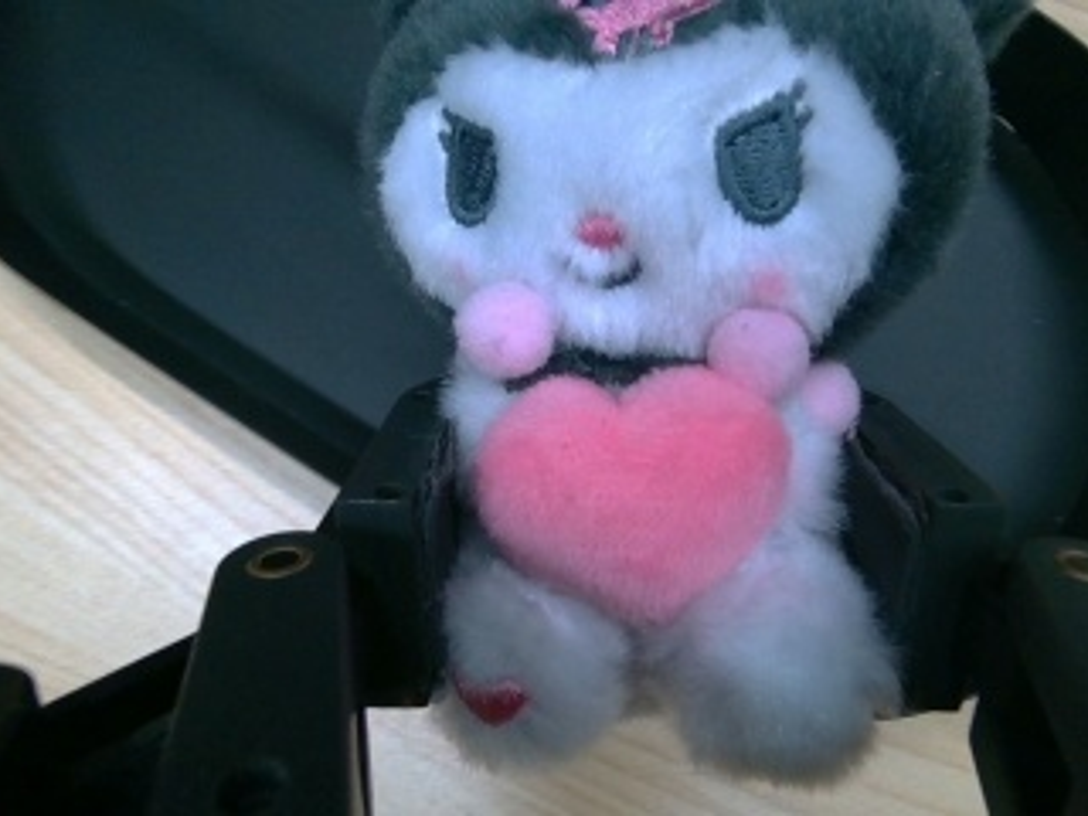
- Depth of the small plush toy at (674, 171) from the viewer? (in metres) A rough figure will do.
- Seen from the camera, the small plush toy at (674, 171) lies at a depth of 0.06 m.
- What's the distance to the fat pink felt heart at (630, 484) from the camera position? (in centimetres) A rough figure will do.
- The distance from the camera to the fat pink felt heart at (630, 484) is 6 cm.
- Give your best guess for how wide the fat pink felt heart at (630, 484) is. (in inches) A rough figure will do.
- A gripper closing on the fat pink felt heart at (630, 484) needs an opening of about 1 in.
